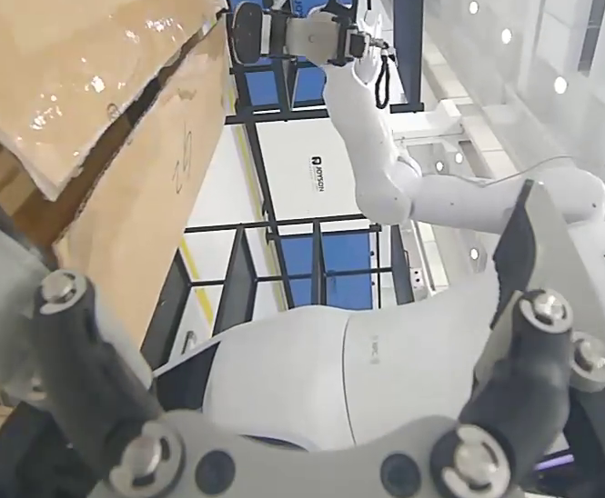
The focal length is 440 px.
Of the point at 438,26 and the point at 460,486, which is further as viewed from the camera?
the point at 438,26

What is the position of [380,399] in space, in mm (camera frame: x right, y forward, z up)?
(89, 529, -169)

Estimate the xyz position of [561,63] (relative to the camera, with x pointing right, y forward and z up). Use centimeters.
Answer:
(311.1, 478.8, 217.9)

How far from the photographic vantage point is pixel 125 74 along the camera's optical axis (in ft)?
0.58

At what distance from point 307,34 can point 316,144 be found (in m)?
3.35

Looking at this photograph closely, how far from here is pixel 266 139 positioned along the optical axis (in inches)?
145.96

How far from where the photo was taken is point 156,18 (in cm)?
21.6

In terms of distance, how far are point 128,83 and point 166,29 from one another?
72mm

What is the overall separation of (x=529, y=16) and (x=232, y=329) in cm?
587.2

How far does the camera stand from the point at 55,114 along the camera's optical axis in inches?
5.07

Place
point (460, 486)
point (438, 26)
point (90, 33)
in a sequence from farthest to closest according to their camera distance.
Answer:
1. point (438, 26)
2. point (90, 33)
3. point (460, 486)

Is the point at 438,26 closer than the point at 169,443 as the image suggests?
No

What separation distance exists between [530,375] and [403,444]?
0.02m

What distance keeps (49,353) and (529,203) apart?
11.1 cm

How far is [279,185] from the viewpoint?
3.99 m

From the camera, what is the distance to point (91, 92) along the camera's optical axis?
0.15 metres

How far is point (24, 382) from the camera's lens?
0.09 metres

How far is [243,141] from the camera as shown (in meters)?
3.75

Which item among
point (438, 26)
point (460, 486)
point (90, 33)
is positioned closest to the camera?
point (460, 486)

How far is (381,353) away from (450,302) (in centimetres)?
11.0

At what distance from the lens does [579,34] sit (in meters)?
4.44

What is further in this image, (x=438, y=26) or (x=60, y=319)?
(x=438, y=26)

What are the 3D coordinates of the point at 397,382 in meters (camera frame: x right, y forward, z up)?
(0.108, 0.528, -0.150)
